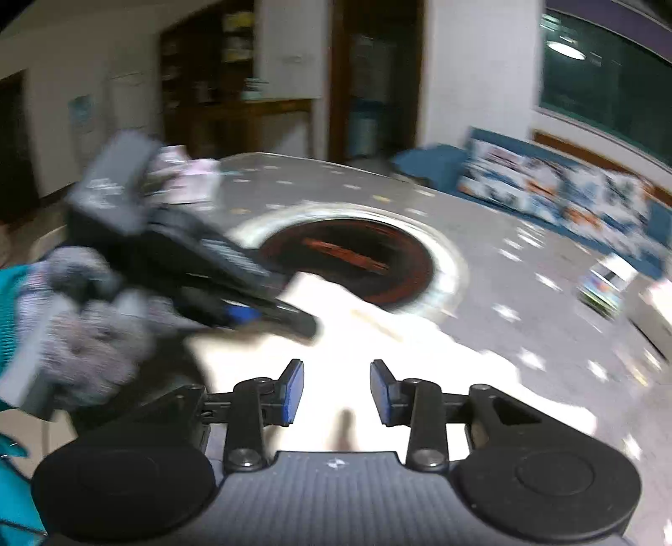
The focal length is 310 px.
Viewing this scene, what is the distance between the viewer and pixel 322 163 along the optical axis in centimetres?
68.5

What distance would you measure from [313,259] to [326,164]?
0.41 m

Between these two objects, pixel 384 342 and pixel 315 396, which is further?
pixel 384 342

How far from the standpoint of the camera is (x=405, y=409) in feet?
0.30

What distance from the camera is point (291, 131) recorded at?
2399mm

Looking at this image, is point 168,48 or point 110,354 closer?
point 110,354

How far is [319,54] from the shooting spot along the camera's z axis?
76.54 inches

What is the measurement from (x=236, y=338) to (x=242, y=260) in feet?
0.35

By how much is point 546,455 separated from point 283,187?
0.56 metres

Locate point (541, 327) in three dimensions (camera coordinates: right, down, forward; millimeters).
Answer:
(207, 37, 263)

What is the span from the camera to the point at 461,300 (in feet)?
0.97

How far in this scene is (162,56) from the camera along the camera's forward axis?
2.52m

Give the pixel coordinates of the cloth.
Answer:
(378,353)

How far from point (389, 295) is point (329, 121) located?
2368 mm

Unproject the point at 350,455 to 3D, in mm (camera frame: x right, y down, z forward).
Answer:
(3, 34, 57)

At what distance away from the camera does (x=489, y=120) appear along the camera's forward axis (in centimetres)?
150.3

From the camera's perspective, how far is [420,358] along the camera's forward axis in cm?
22.3

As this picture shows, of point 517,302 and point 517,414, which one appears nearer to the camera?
point 517,414
